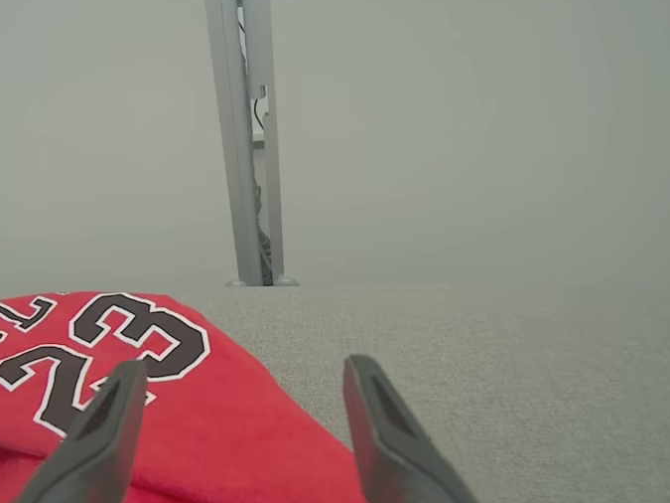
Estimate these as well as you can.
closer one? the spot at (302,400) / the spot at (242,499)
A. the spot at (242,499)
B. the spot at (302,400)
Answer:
A.
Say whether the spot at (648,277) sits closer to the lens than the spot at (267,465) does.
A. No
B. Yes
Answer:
A.
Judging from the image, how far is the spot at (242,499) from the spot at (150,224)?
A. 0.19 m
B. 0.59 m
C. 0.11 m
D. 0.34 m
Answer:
B.
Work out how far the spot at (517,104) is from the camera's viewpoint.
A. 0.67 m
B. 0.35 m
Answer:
A.
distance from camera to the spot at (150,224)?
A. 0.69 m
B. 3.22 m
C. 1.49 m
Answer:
A.
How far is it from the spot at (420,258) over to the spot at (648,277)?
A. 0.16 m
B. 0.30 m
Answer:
B.
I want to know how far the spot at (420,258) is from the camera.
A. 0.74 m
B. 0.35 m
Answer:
A.
